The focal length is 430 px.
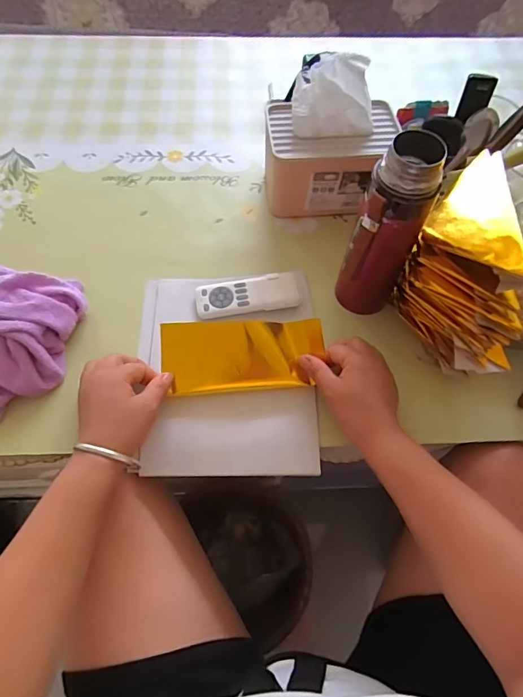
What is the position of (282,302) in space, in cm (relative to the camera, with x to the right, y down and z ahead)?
(2.5, -5.7, 53.6)

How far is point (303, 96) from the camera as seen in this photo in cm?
52.8

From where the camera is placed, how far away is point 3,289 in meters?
0.484

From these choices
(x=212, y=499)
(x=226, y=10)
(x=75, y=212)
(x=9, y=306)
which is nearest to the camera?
(x=9, y=306)

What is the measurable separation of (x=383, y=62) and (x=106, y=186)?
561 millimetres

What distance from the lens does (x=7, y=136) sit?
67.7 cm

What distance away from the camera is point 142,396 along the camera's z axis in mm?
415

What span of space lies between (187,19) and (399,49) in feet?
2.066

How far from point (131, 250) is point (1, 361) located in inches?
8.51

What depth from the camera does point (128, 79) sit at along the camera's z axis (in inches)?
29.56

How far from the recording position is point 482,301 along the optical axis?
1.382 feet

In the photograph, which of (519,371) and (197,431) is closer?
(197,431)

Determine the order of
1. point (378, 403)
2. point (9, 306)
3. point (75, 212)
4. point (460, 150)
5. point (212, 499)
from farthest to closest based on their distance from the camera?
1. point (212, 499)
2. point (75, 212)
3. point (460, 150)
4. point (9, 306)
5. point (378, 403)

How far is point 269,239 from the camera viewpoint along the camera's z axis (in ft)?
1.977

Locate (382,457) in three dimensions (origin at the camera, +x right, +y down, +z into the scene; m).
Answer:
(0.110, 0.100, 0.396)

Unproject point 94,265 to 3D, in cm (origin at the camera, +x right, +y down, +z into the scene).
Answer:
(-21.8, -10.8, 56.7)

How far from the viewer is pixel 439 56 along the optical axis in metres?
0.784

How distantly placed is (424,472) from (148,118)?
26.05 inches

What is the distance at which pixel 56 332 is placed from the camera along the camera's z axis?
1.619 ft

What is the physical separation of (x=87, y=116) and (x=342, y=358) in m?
0.583

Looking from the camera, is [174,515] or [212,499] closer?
[174,515]

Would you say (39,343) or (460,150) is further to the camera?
(460,150)

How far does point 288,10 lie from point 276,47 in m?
0.443
